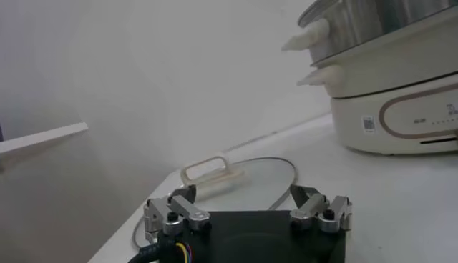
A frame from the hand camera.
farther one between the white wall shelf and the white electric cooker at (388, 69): white wall shelf
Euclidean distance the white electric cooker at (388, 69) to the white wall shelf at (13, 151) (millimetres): 603
